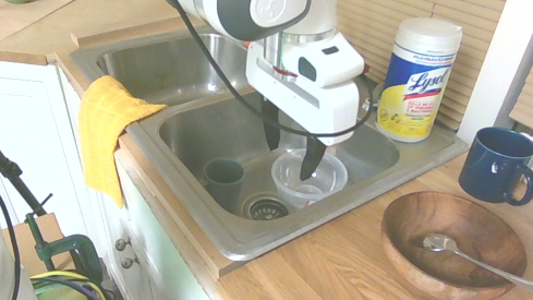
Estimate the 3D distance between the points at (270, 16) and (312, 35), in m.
0.084
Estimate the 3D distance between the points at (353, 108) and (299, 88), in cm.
7.6
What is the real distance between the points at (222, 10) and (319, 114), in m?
0.180
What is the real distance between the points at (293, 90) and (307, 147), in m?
0.081
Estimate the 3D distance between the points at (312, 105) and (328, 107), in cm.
3.8
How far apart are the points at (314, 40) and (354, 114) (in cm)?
9.8
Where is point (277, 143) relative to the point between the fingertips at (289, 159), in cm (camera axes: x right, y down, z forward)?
-1.5, -2.6, 2.6
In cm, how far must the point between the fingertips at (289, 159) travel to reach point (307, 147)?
7.8
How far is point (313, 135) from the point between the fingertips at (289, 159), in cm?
10.2
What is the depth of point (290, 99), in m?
0.562
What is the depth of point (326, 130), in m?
0.513
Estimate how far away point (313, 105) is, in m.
0.522
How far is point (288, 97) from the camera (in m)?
0.564
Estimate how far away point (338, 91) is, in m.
0.485
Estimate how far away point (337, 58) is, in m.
0.481
